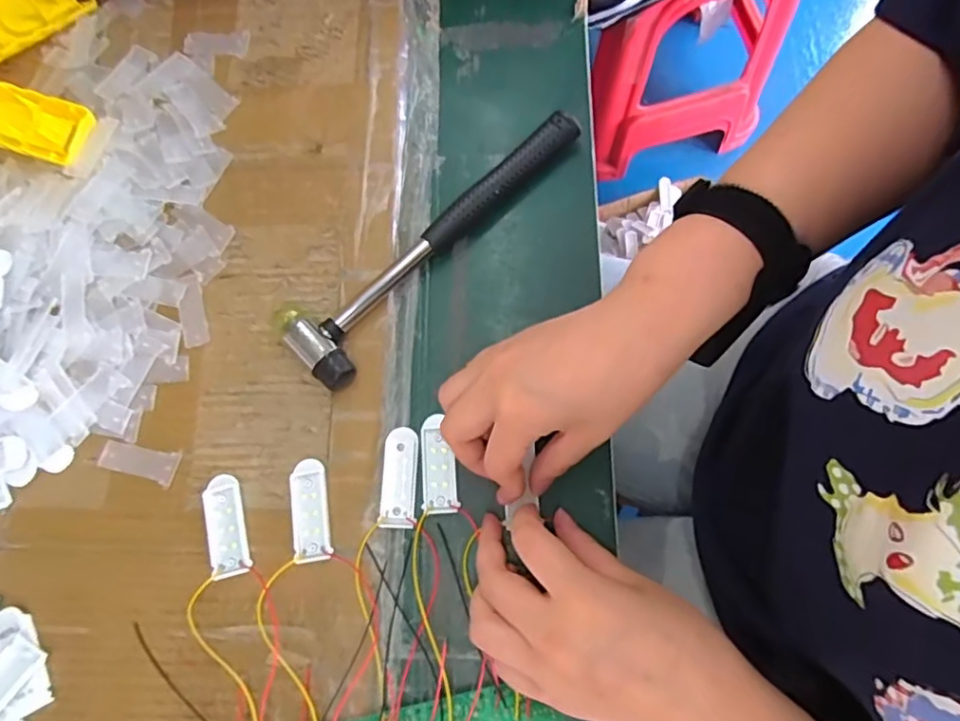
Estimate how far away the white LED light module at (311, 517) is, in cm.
34.6
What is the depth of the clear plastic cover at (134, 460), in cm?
35.6
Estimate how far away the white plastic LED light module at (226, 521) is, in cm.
34.4
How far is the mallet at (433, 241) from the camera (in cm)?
38.2
